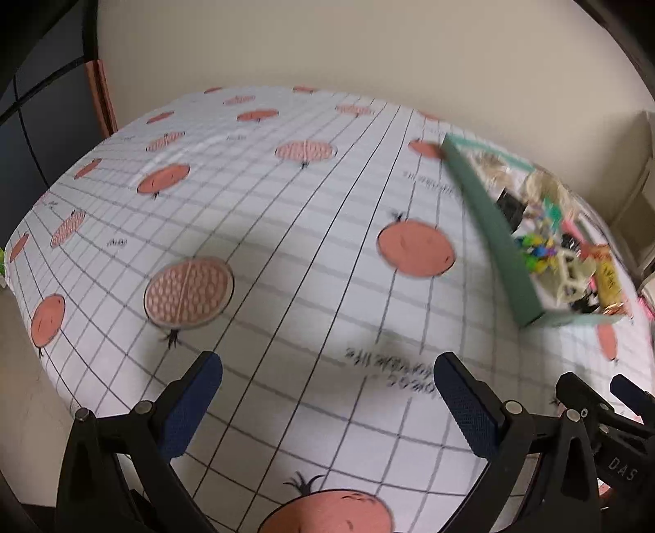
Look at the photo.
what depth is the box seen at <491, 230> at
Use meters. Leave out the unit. 0.206
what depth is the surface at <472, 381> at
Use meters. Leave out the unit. 0.077
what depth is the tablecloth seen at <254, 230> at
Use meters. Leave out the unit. 0.194
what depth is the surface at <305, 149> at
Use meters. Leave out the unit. 0.278
